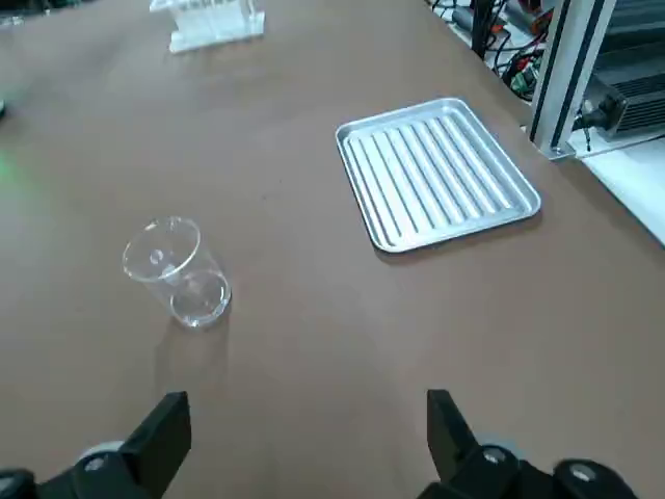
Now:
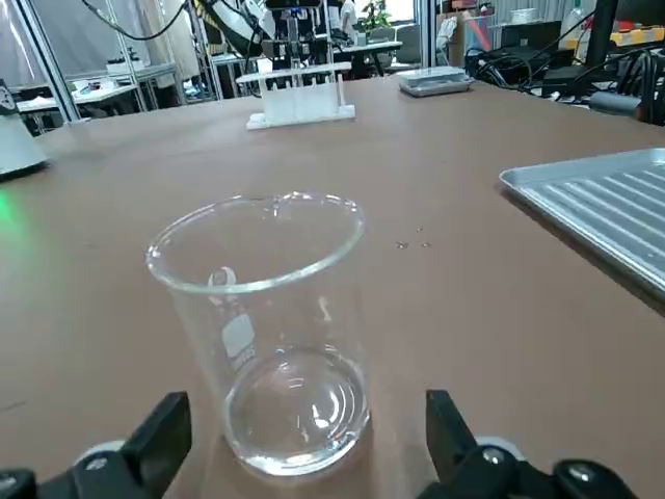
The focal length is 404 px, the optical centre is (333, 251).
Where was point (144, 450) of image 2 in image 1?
on the gripper
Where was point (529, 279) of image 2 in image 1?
[323, 219]
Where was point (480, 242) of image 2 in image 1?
[309, 191]
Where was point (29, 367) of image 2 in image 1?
[77, 291]
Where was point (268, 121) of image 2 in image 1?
[187, 43]
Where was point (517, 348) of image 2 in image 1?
[300, 262]
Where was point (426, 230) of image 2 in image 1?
[282, 182]
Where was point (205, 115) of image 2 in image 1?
[129, 22]
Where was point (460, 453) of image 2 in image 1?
on the gripper
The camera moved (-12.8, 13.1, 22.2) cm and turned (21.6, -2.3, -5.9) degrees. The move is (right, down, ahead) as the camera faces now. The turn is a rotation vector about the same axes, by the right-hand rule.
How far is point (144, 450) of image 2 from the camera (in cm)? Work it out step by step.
Same point in image 1: it moves with the camera, so can't triangulate
Depth by eye ≈ 10.6 cm
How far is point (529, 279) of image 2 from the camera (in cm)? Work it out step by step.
Same point in image 1: (323, 219)
Lens distortion: small
With the camera's turn undone = (323, 219) rotated by (-21.6, 2.3, 5.9) degrees = (335, 375)
Parallax in x = 335 - 529 = -194 px
Pixels from centre = 335 - 333 = 2 px
Depth = (focal length * move right - pixels from centre * move ahead) / parallax = (404 * (-12.8) - 2 * 22.2) / (-194) = (-5171.2 - 44.4) / (-194) = -5215.6 / (-194) = 26.9 cm
